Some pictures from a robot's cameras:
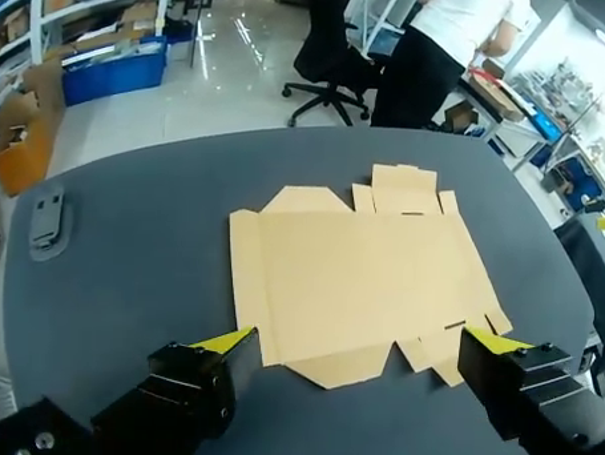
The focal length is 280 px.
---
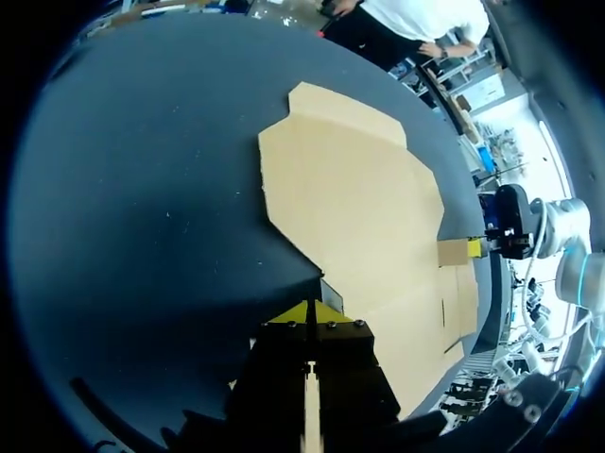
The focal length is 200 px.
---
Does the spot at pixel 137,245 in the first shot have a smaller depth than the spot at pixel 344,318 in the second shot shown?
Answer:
no
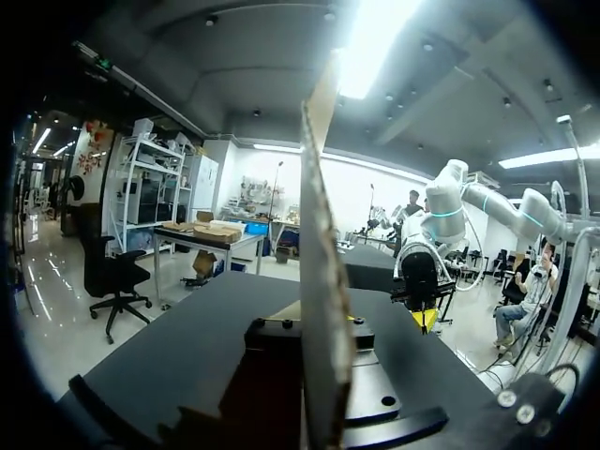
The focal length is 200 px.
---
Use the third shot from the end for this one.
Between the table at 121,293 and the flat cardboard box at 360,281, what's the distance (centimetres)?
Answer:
29.3
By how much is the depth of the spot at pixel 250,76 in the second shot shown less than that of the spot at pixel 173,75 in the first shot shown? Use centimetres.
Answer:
160.1
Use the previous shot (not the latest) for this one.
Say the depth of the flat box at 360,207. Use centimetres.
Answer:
17.2
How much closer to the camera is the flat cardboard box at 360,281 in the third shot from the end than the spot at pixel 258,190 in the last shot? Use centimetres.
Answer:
440.9
